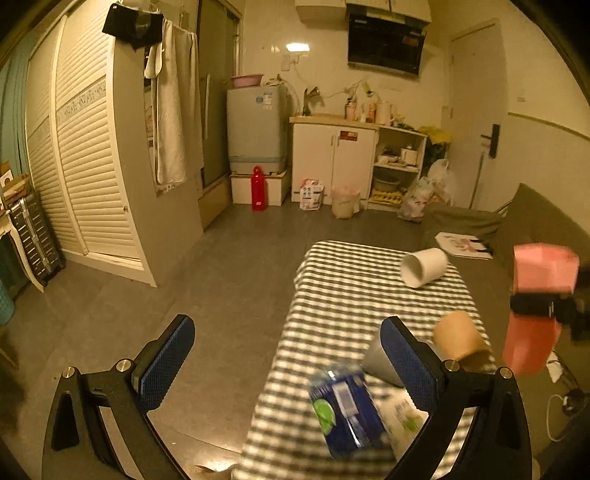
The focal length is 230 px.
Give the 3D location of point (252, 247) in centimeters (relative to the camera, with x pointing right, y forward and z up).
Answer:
(-22.5, 147.2, 3.7)

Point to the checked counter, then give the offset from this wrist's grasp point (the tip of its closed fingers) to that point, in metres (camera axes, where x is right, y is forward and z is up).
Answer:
(354, 295), offset (0.128, 0.280, -0.046)

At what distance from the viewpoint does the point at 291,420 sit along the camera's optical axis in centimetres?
22.3

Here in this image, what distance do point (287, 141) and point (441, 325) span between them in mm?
1997

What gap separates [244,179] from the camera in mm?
1929

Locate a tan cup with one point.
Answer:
[459, 340]

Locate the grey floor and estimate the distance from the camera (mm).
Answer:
[229, 281], 1194 mm

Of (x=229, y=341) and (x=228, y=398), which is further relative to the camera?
(x=229, y=341)

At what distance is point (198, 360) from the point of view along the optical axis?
79.4 cm

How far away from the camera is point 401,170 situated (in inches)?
70.66

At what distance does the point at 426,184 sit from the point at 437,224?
3.134ft

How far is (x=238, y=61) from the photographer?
1.677 meters

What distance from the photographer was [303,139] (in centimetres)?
176.6

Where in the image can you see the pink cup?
[533, 342]

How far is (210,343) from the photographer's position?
34.17 inches

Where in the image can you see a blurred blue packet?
(347, 410)

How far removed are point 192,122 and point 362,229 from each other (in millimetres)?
1429

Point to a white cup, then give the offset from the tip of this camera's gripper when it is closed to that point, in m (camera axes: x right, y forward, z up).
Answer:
(424, 267), offset (0.271, 0.256, 0.007)

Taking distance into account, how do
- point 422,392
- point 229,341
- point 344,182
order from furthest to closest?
point 344,182 > point 229,341 > point 422,392

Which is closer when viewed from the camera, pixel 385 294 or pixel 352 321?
pixel 352 321

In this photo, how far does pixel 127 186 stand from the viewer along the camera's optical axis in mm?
808

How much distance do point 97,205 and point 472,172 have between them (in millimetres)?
2645

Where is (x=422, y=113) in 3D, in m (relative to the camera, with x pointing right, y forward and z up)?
(1.381, 1.680, 1.411)
